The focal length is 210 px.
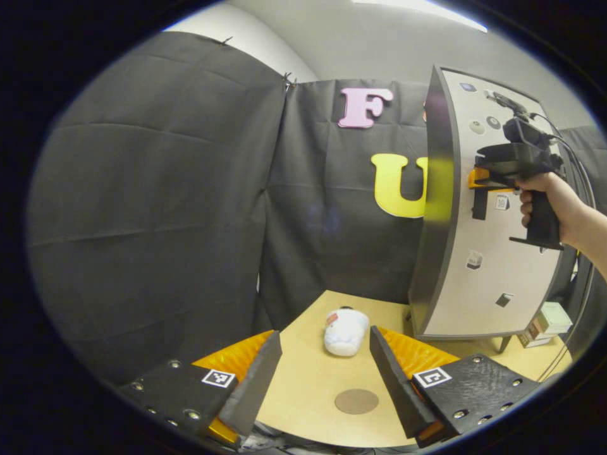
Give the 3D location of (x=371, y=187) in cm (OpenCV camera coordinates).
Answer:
(23.8, -16.3, 67.3)

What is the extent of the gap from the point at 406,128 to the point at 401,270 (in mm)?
602

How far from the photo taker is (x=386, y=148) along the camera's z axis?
62.8 cm

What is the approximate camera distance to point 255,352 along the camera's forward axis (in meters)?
0.096

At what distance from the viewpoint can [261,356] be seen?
0.091m

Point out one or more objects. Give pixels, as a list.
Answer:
- white bottle (345, 331)
- pale wooden table (307, 385)
- round brown coaster (356, 401)
- ceiling light (421, 6)

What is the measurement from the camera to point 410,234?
639 millimetres

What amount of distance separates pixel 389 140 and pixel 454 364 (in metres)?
0.749

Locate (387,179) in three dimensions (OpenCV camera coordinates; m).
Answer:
(0.289, -0.191, 0.639)

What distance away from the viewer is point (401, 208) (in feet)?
2.089

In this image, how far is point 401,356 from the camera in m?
0.079

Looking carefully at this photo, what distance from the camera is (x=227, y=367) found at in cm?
7.6

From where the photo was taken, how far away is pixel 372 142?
643mm
